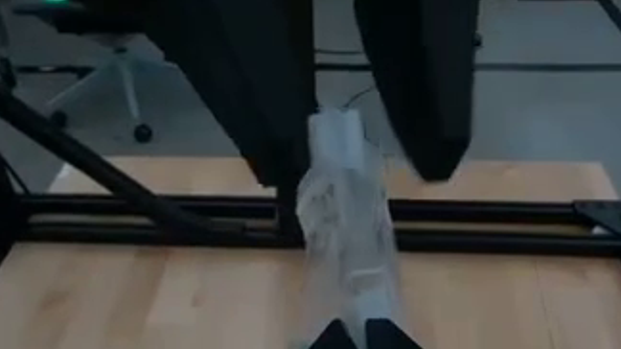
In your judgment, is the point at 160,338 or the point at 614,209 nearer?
the point at 160,338

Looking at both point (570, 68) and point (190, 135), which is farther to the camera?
point (570, 68)

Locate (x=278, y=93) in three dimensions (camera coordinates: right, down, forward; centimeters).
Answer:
(-0.5, -1.2, 9.5)

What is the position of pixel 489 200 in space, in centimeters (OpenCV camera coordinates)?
(22.3, 3.4, 78.7)

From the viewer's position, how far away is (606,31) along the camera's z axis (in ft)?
9.909

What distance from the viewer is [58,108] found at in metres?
2.490

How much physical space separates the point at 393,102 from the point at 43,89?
2855 millimetres

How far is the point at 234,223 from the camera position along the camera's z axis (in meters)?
0.753

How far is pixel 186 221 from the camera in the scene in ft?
2.402

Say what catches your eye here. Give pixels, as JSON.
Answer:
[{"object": "wrapper", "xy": [345, 219]}]

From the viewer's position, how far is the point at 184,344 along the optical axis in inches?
24.44

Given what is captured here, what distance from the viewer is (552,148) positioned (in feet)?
7.513

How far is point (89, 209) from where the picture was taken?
78.4 cm

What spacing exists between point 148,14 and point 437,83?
7.0 cm

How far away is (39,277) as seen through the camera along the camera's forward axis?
70.8 cm

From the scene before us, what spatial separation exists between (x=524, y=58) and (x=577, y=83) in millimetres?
271

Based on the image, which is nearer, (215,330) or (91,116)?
(215,330)

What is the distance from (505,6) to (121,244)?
3.001m
